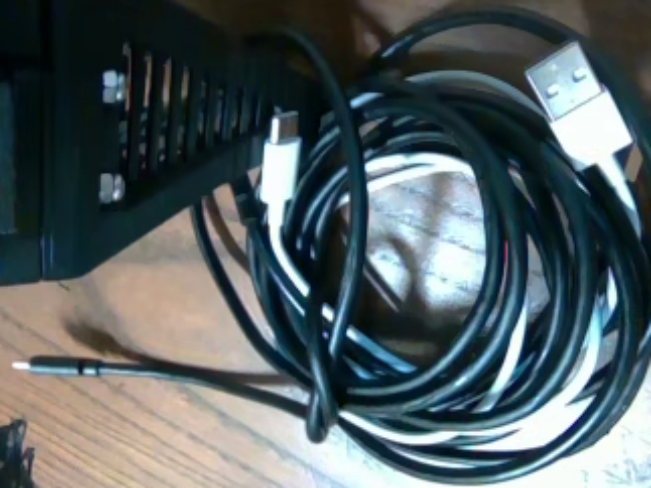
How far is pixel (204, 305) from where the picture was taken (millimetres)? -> 232 mm
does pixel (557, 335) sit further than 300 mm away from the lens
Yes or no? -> no
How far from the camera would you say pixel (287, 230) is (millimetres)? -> 191 mm
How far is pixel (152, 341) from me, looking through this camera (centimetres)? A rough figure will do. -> 25 cm
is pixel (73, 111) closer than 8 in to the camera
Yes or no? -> yes
